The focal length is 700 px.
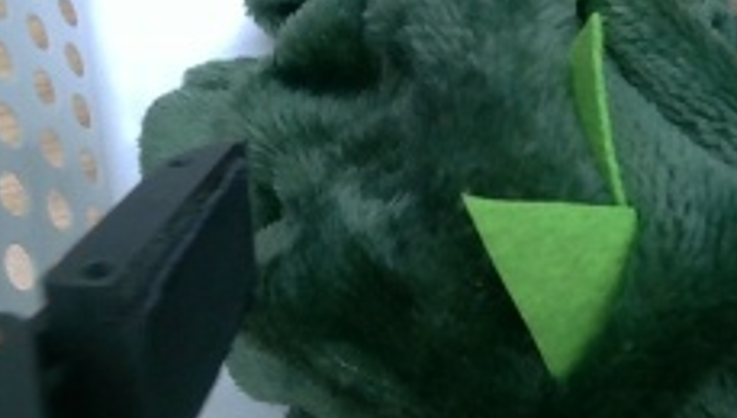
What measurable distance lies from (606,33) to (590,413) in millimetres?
43

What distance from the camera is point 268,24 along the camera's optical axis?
16.7 centimetres

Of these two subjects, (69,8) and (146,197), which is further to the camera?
(69,8)

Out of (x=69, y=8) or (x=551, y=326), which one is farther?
(x=69, y=8)

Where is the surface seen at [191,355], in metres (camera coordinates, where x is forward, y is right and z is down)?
(0.076, -0.018, 0.015)

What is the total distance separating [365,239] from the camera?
0.245ft

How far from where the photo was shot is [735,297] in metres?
0.063

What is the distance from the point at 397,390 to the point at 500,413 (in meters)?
0.010

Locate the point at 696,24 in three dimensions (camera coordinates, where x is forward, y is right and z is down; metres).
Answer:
(0.076, 0.038, -0.021)

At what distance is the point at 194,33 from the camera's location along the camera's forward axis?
0.190m

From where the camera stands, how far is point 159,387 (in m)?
0.070

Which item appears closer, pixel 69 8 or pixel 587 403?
pixel 587 403

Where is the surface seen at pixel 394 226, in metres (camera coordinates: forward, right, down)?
(0.074, 0.003, 0.002)

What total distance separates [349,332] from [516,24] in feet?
0.124

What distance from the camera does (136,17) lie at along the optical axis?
192mm

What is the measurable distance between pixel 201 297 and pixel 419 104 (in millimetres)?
31

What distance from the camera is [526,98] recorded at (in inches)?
2.64

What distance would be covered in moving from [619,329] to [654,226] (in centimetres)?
1.0

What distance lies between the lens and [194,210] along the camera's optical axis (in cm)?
8.0

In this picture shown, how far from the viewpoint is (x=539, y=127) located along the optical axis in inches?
2.60

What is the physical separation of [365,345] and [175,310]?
2.0 centimetres
